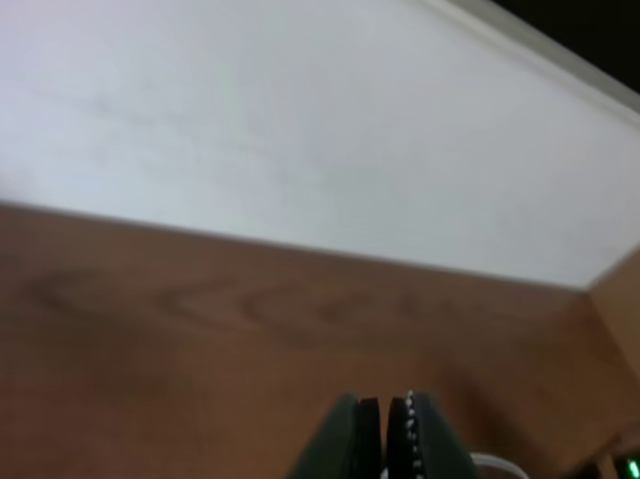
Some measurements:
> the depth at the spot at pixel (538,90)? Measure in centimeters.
56.0 centimeters
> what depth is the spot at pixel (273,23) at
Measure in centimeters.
44.2 centimeters
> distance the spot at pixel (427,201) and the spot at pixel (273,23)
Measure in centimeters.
32.9 centimeters
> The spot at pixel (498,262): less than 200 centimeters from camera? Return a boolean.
True
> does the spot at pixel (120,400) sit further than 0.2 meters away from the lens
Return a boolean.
True
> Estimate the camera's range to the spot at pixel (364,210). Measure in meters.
0.657 meters
